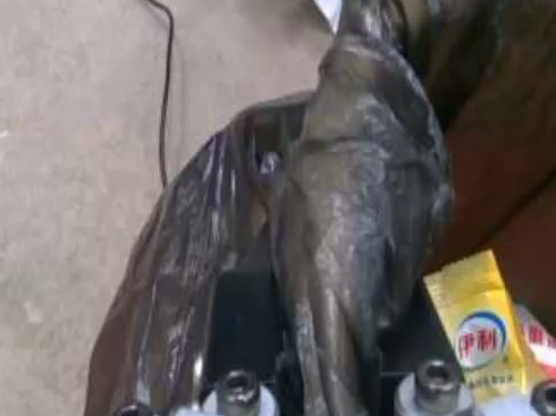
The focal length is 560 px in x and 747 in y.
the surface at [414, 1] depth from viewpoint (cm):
16.9
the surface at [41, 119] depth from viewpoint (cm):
80.6
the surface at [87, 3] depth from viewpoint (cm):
96.2
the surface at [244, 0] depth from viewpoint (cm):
93.1
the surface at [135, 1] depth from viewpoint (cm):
95.5
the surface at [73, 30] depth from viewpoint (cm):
92.2
